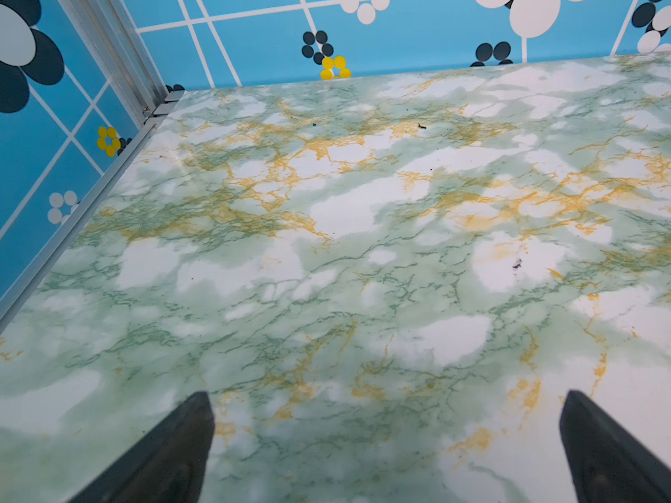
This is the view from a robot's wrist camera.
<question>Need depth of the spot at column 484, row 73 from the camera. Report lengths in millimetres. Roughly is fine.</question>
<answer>349</answer>
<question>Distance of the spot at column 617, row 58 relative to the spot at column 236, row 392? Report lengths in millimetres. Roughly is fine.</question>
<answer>452</answer>
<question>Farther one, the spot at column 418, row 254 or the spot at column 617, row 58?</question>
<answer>spot at column 617, row 58</answer>
